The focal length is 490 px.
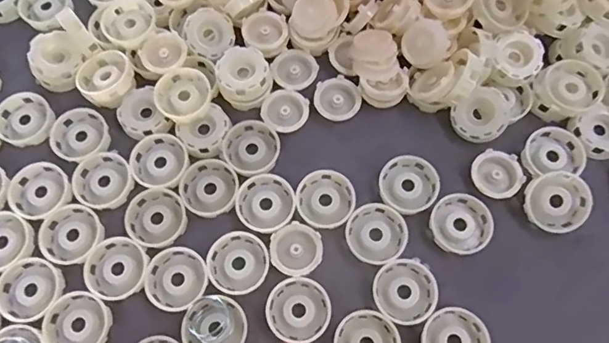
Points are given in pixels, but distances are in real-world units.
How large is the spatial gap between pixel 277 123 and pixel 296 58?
8.3 centimetres

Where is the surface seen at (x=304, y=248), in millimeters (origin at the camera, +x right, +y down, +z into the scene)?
(0, 79, 504)

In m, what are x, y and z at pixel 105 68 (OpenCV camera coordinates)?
(-0.226, -0.117, 0.553)

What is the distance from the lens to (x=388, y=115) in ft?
1.80

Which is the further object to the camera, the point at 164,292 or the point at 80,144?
the point at 80,144

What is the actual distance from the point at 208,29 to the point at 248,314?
326mm

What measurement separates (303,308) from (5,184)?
0.34m

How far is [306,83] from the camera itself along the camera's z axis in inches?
22.23

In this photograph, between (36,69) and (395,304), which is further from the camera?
(36,69)

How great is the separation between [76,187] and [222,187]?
0.518 feet

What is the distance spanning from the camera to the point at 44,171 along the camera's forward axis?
538 mm

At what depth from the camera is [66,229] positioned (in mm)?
509

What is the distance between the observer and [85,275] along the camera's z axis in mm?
494

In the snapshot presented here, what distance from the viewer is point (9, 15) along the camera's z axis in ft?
1.97

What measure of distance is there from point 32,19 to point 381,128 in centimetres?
45.2

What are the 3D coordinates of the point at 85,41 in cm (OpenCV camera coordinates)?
(-24.9, -14.8, 55.5)

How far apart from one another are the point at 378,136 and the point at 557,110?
0.642 ft

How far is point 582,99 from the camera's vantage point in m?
0.53

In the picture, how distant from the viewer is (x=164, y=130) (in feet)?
1.80

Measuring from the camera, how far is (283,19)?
0.57 metres
